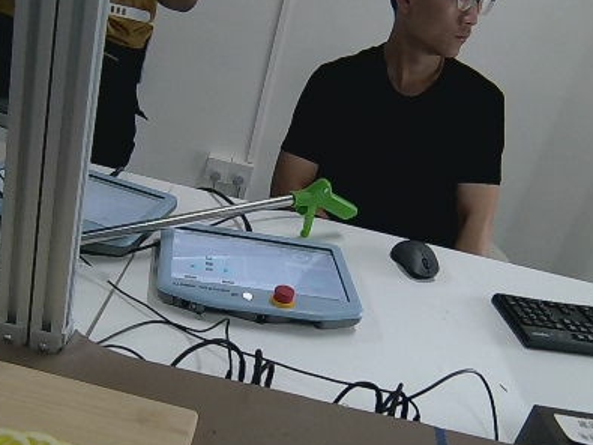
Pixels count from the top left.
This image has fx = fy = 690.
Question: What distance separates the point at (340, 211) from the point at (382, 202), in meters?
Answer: 0.339 meters.

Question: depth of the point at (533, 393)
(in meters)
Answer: 0.969 meters.

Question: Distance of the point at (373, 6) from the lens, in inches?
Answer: 93.3 inches.

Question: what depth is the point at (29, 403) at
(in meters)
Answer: 0.545 meters.

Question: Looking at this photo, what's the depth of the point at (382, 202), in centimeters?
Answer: 156.0 centimeters.

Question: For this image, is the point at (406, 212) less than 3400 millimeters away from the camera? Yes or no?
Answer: Yes.

